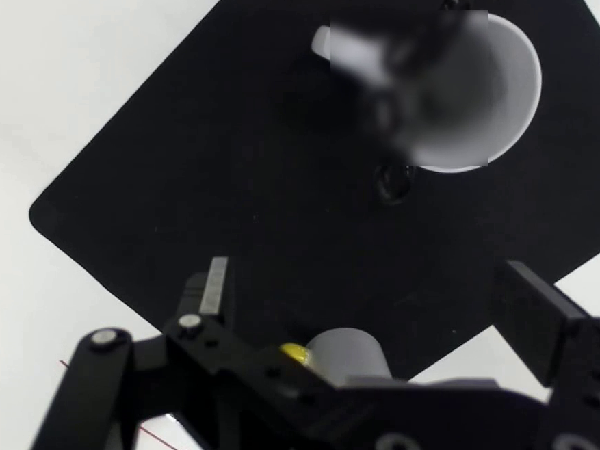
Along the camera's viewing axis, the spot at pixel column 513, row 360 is 47.7 cm out.
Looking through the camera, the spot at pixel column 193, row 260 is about 40.8 cm away.
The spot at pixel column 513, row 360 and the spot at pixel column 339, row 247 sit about 21.7 cm from each other.
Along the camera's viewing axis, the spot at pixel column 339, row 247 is 41.3 cm out.
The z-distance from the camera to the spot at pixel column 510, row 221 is 41.3 cm.
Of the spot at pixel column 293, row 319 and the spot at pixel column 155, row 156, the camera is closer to the spot at pixel column 155, row 156.
